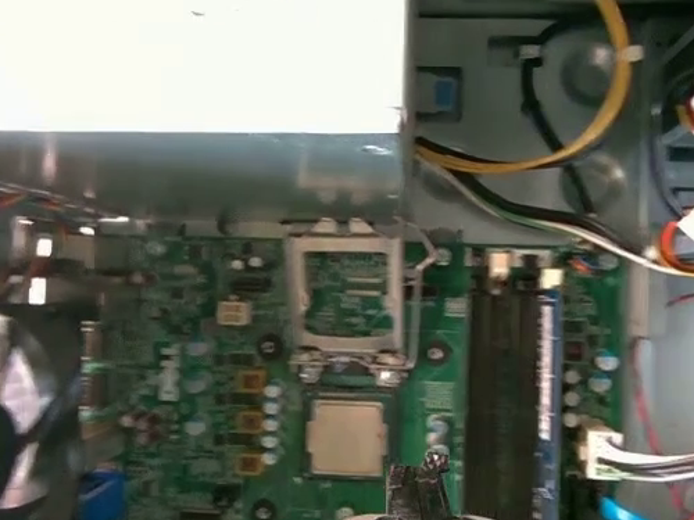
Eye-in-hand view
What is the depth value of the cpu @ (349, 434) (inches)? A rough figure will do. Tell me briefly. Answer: The cpu @ (349, 434) sits about 9 in away.
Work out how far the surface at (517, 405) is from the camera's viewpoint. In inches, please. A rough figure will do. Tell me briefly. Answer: The surface at (517, 405) sits about 9 in away.
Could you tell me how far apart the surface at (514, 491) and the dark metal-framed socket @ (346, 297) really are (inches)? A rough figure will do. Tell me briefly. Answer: 4 in
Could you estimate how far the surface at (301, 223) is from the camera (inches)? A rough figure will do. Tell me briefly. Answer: 10 in, roughly.
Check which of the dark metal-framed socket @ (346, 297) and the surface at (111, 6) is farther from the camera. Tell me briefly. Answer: the dark metal-framed socket @ (346, 297)
